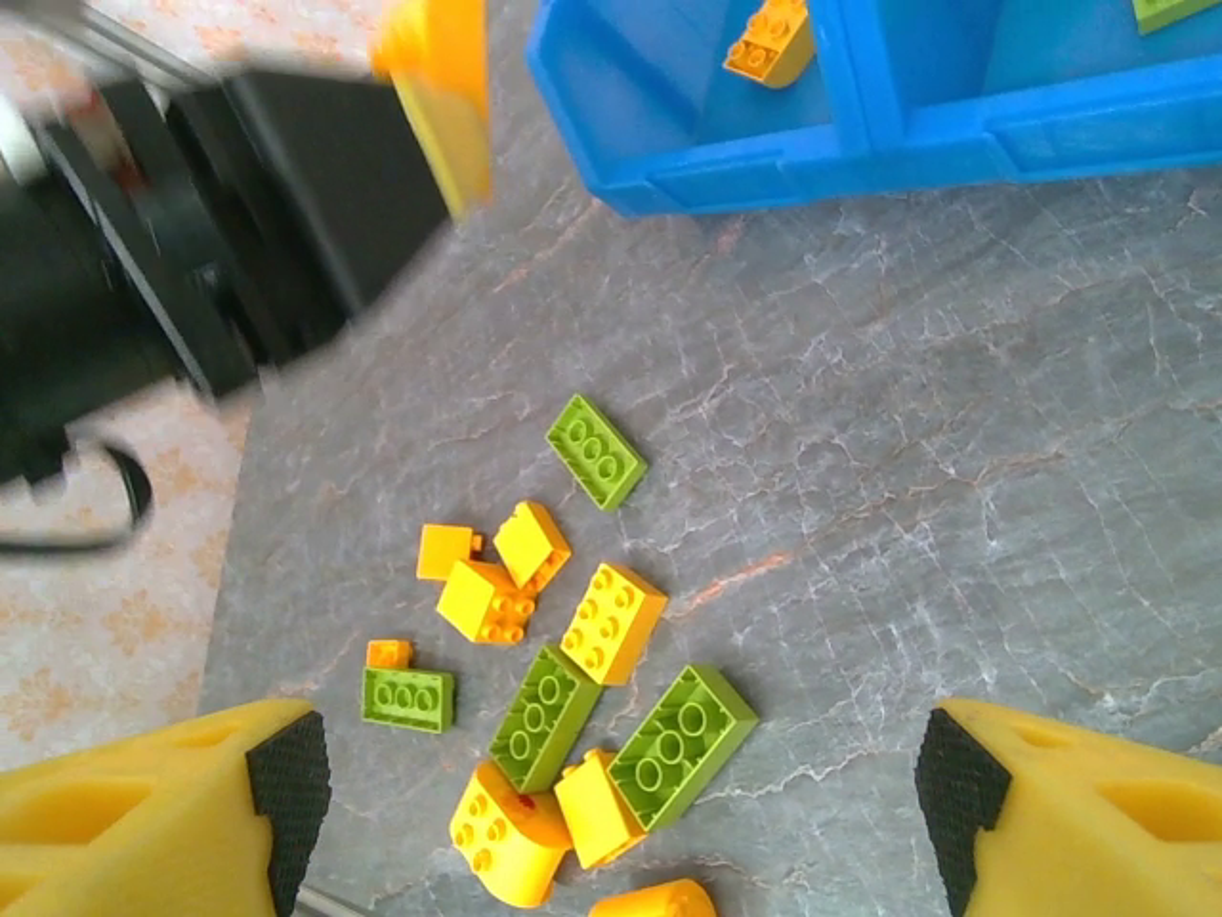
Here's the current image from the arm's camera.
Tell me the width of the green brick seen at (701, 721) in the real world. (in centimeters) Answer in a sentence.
A gripper closing on the green brick seen at (701, 721) needs an opening of about 3.6 cm.
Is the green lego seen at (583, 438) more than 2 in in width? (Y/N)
N
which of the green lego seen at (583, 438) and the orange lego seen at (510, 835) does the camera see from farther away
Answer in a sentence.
Of the green lego seen at (583, 438) and the orange lego seen at (510, 835), the one with the larger depth is the green lego.
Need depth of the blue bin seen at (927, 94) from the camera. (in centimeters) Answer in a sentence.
From where the picture was taken, the blue bin seen at (927, 94) is about 28.0 cm away.
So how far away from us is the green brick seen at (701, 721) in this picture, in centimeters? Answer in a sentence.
The z-distance from the camera to the green brick seen at (701, 721) is 31.5 cm.
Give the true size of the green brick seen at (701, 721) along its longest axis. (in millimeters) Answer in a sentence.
In the real world, the longest dimension of the green brick seen at (701, 721) is about 68 mm.
